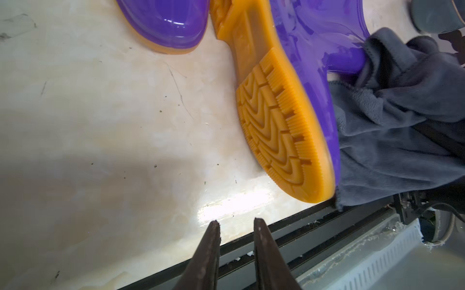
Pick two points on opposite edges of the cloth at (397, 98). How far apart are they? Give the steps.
Real span ≈ 19.5 cm
Edges: (394, 33), (403, 191)
Apparent span = sqrt((403 - 394)^2 + (191 - 33)^2) = 158 px
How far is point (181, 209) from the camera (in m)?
0.152
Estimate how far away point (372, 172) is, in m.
0.227
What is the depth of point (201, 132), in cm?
16.7
